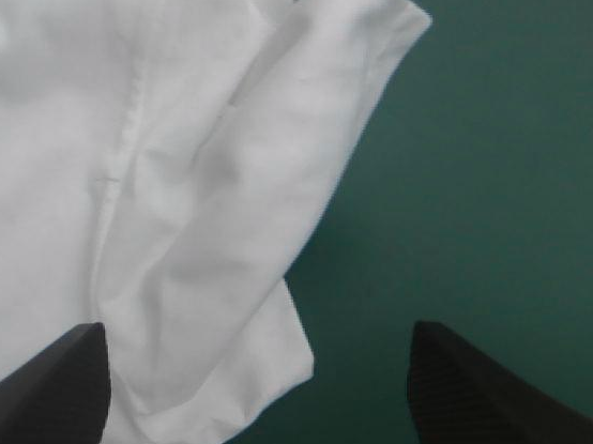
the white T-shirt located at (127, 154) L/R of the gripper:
Left.
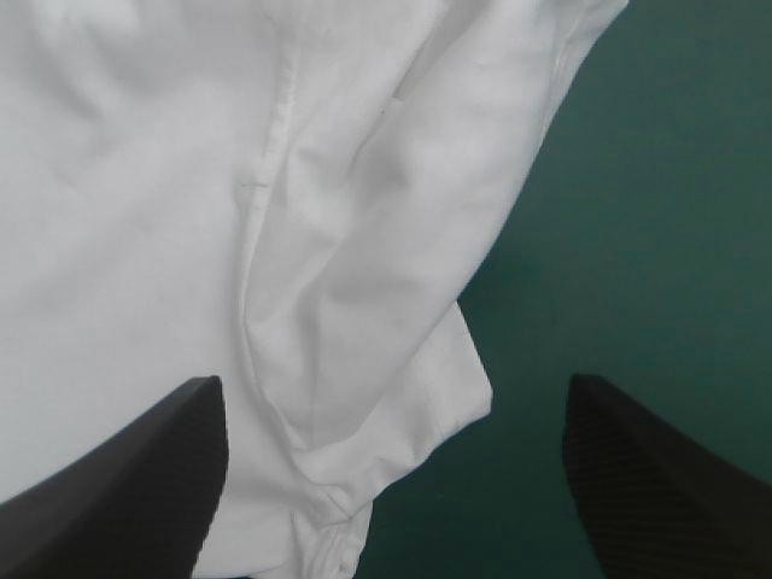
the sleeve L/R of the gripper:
Right.
